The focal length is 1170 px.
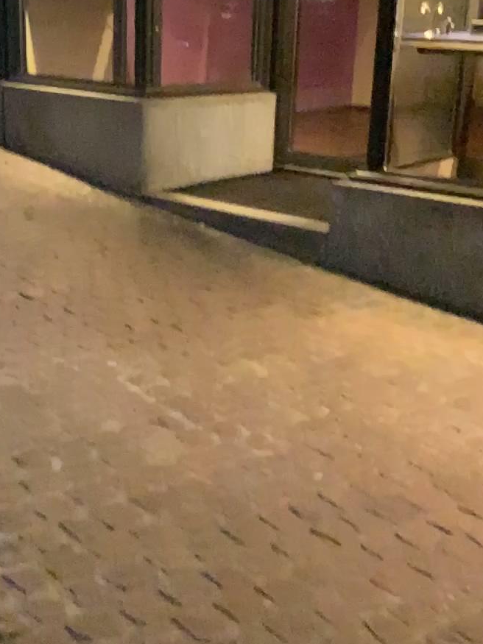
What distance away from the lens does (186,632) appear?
2.24 metres

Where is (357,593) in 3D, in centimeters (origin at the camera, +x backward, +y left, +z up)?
(-243, -24, -56)

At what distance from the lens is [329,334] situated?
3.96m

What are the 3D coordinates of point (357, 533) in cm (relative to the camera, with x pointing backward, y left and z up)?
(-267, -26, -48)

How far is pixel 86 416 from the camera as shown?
3112mm

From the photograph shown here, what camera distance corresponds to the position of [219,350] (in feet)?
12.1

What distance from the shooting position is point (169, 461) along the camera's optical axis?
2.91 metres

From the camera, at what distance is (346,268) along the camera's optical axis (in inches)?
183

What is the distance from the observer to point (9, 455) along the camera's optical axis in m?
2.85

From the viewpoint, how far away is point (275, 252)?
193 inches

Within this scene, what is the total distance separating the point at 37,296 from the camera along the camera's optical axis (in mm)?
4055
